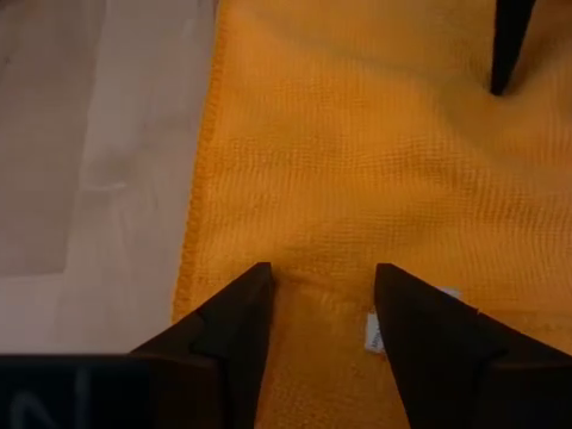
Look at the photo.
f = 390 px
<question>At what distance from the camera does the white tag seen at [370, 335] appear?</question>
<answer>10.3 cm</answer>
<question>At what distance from the camera does the surface at [462, 47] appear?</question>
<answer>14.0 cm</answer>
<question>How much extra distance from the camera does the surface at [515, 44] have compared with the surface at [290, 410]?</question>
<answer>2.5 cm</answer>
<question>Is the surface at [315, 329] nearer the camera than the surface at [483, 341] is? (Y/N)</question>
<answer>N</answer>
<question>From the white tag seen at [370, 335], how far is the surface at [462, 47]?</question>
<answer>11.0 cm</answer>
<question>Quick one: the surface at [300, 406] or the surface at [499, 342], which is farther out from the camera?</question>
<answer>The surface at [300, 406]</answer>
<question>Estimate the distance that separates the surface at [290, 410] and the surface at [483, 341].</question>
<answer>5.5 cm</answer>
